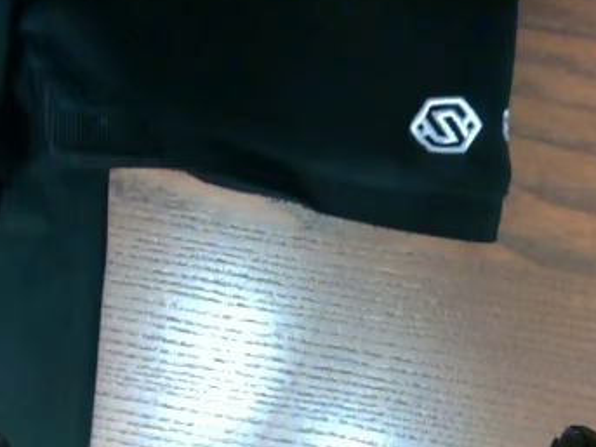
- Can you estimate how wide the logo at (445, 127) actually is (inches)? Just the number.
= 0.7
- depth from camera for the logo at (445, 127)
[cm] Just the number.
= 16.3
